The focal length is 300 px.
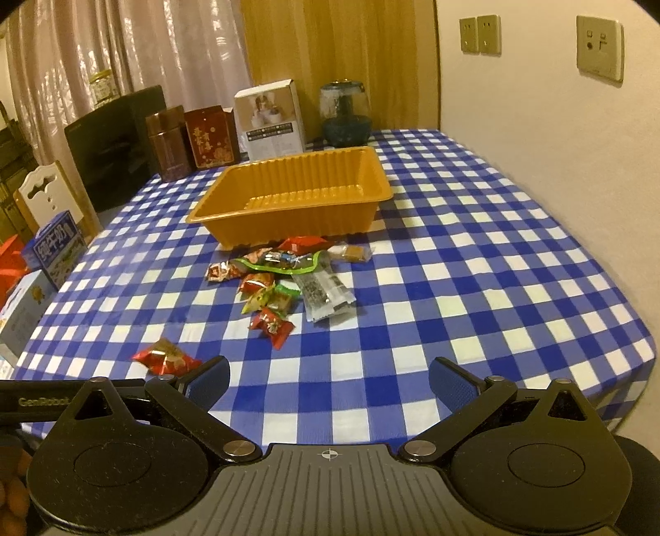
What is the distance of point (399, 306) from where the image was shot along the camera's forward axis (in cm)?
30.2

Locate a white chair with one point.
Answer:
[44, 193]

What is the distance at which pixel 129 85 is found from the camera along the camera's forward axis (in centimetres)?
117.3

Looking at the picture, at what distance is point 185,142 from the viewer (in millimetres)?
675

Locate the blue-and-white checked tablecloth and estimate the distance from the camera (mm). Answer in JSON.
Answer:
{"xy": [474, 267], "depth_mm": 332}

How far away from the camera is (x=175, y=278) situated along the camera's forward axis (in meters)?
0.389

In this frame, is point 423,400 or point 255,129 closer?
point 423,400

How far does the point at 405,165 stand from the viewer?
0.586 metres

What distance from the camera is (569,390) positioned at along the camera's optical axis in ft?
0.216

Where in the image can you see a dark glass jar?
[344, 114]

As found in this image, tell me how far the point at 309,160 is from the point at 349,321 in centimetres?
33.4

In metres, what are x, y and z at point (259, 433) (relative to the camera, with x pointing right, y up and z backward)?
(-0.054, -0.115, -0.216)

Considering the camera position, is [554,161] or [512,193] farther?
[512,193]

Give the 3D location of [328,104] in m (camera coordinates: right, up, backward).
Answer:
(-0.002, 0.425, -0.642)

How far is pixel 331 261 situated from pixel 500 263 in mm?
209

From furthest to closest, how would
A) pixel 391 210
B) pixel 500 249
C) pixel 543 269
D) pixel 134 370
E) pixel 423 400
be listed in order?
pixel 391 210
pixel 500 249
pixel 543 269
pixel 134 370
pixel 423 400

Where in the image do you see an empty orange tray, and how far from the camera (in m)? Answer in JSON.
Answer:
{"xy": [230, 214], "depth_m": 0.366}

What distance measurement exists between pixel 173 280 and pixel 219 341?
149 millimetres

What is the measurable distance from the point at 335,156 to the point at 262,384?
0.403 metres

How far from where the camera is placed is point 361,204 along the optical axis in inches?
14.27

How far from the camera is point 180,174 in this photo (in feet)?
2.301
